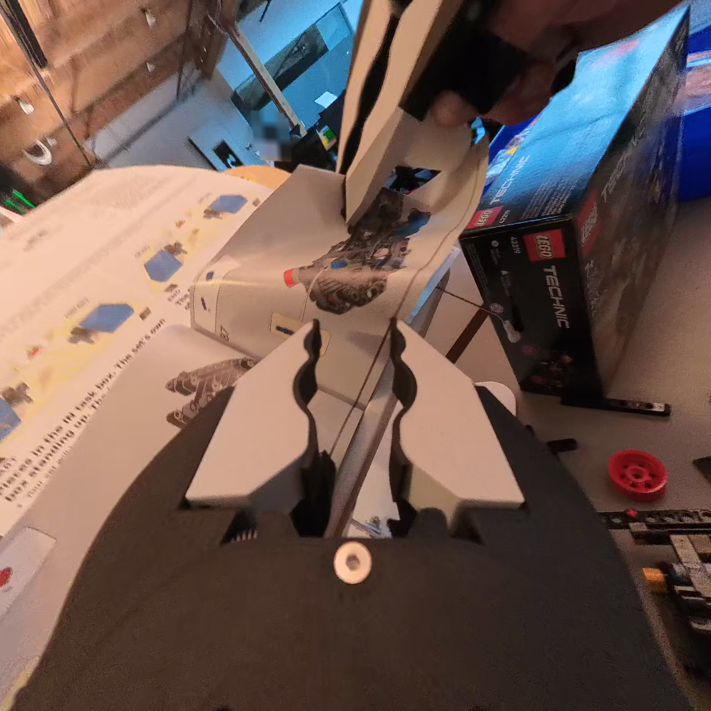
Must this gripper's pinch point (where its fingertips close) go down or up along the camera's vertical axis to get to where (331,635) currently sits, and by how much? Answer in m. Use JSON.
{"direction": "down", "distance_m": 0.055}

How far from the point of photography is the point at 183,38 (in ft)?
16.264

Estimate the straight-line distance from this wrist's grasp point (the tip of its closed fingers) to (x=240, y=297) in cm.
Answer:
7.4

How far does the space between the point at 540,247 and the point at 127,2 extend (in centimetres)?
640.0

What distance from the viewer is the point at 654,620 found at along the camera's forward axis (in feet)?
0.591

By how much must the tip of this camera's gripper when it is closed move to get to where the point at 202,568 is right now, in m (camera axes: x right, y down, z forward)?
(-0.025, 0.050, -0.103)

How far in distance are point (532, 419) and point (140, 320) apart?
13.51 inches

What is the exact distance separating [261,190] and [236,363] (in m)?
0.181

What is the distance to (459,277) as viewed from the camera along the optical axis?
505 mm

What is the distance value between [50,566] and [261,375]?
0.456ft

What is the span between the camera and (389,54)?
0.485 feet

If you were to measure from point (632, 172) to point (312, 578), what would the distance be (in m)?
0.305

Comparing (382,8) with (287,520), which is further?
(382,8)

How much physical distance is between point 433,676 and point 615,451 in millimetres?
288

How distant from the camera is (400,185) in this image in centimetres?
254.9

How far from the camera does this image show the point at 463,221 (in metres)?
0.158

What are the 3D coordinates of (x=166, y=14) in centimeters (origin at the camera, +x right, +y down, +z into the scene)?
(-279.2, -505.0, 441.4)

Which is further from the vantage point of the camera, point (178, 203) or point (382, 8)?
point (178, 203)

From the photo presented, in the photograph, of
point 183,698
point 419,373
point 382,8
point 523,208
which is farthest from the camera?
point 523,208

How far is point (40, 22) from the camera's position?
3.247 metres

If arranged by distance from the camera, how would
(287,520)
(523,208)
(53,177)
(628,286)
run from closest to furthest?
(287,520) → (523,208) → (628,286) → (53,177)

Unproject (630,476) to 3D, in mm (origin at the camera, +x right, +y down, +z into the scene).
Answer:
(199, 88, 216)

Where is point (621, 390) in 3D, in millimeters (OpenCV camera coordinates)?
(236, 31, 266)

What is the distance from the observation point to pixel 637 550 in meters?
0.202

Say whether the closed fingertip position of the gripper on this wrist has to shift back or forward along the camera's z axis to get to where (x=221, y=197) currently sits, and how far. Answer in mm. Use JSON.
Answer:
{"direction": "forward", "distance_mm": 109}

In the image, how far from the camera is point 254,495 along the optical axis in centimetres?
6.3

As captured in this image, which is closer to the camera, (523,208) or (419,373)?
(419,373)
